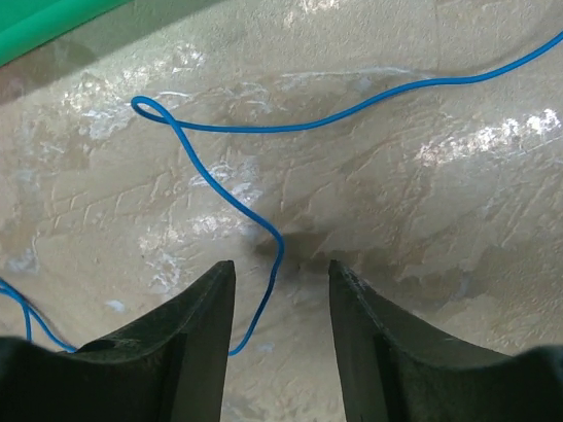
(1) Distance of point x=216, y=175 from the lens?
Solution: 15.2 centimeters
(2) Depth to point x=261, y=305, please.
Solution: 16.8 centimeters
(3) How far off is point x=331, y=414 from point x=261, y=305?
Solution: 6.3 centimeters
(4) Do you think point x=355, y=284 or point x=352, y=338 is closer to the camera?
Solution: Point x=352, y=338
(5) does point x=353, y=53 sit closer to the lens than point x=331, y=414 does
Yes or no?
Solution: Yes
